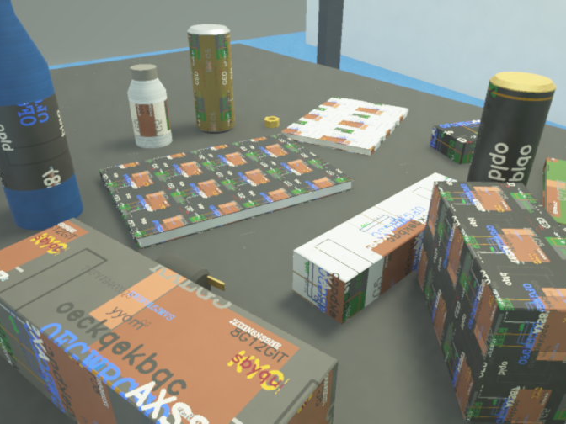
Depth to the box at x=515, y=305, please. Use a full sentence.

The scene depth at the box at x=515, y=305 is 8 inches.

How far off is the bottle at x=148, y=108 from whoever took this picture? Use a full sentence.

Measured from the camera, the bottle at x=148, y=108 is 22 inches away.

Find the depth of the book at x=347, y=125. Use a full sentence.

Measured from the camera, the book at x=347, y=125 is 25 inches away.

